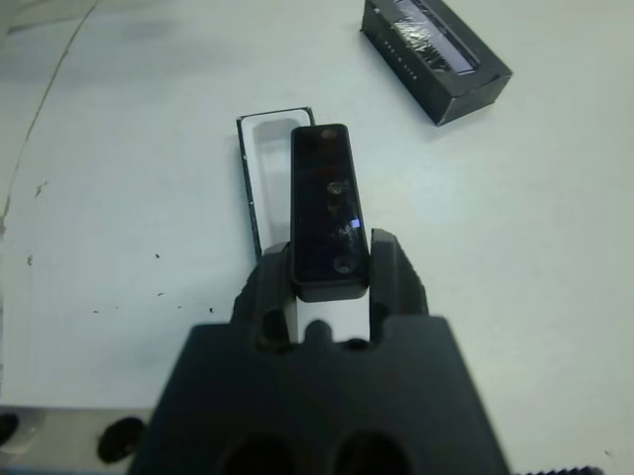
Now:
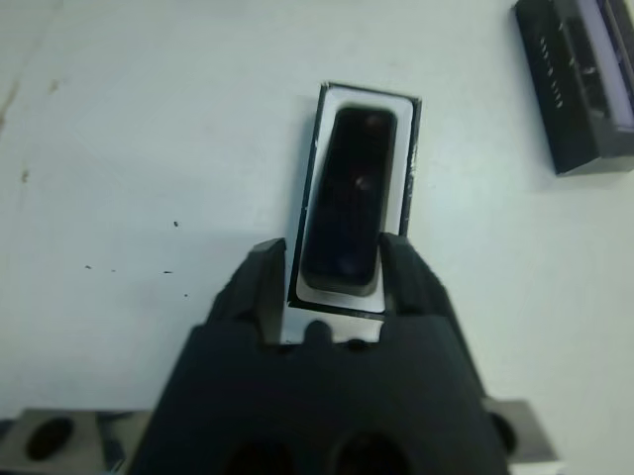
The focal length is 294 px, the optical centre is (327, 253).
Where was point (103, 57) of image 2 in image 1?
[69, 158]
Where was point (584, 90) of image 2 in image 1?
[424, 60]
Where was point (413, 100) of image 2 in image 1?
[305, 108]
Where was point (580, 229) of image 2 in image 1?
[472, 156]
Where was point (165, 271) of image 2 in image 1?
[159, 293]
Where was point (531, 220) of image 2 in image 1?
[432, 162]
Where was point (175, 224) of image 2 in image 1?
[157, 256]
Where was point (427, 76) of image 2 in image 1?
[315, 94]
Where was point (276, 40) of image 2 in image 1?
[197, 106]
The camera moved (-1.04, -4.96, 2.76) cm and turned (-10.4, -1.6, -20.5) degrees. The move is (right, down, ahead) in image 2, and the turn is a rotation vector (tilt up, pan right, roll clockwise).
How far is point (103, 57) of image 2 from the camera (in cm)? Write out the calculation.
Same point in image 1: (69, 158)
Lens distortion: small
Corrected for the turn = (69, 158) rotated by (10.4, 1.6, 20.5) degrees = (119, 5)
Parallax in y = 5 - 57 = -52 px
Pixels from centre = 5 - 253 = -248 px
Depth = (focal length * move down - pixels from centre * move ahead) / parallax = (294 * (-4.96) - (-248) * 2.76) / (-52) = (-1458.24 - (-684.48)) / (-52) = -773.76 / (-52) = 14.9 cm
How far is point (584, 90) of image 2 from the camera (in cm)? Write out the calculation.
Same point in image 1: (424, 60)
Lens distortion: too large to triangulate
Depth by eye ≈ 14.4 cm
